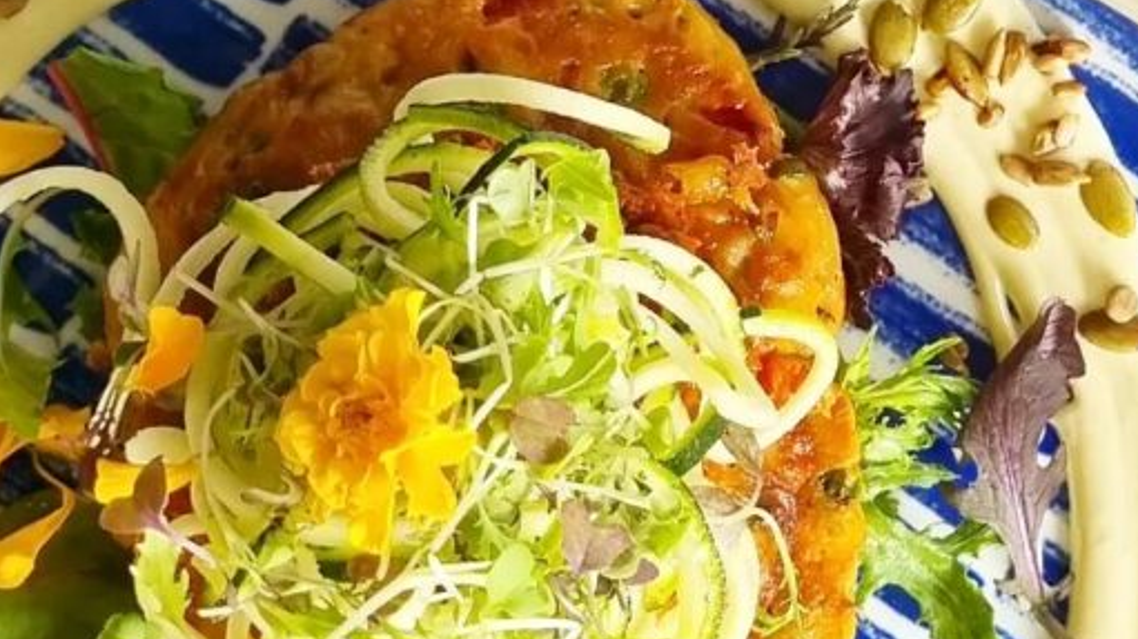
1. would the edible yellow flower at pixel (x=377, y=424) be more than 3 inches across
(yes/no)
No.
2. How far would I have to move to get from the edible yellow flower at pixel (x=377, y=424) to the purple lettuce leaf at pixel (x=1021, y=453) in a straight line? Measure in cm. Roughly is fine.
Just about 14 centimeters.
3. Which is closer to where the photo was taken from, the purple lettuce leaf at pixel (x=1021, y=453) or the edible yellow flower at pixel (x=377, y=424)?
The nearer one is the edible yellow flower.
